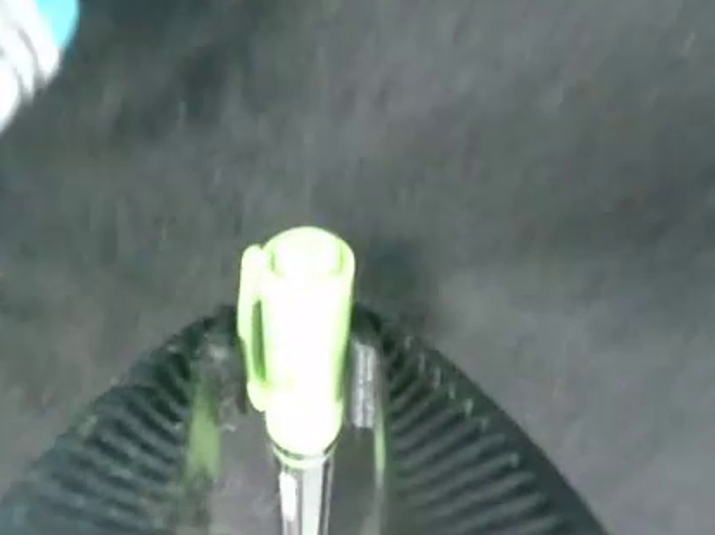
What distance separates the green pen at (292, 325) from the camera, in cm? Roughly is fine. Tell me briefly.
11 cm or so.

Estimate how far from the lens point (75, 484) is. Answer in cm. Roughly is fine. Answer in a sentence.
Point (75, 484) sits about 9 cm away.

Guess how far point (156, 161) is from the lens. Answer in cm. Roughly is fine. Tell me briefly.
13 cm.

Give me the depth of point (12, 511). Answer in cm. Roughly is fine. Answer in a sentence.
The depth is 9 cm.

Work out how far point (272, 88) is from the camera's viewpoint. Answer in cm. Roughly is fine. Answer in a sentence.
It's roughly 12 cm from the lens.

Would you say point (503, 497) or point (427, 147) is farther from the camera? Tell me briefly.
Looks like point (427, 147).

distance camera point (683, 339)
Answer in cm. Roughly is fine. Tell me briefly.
Roughly 14 cm from the viewpoint.

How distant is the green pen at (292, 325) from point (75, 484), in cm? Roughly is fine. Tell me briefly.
4 cm or so.

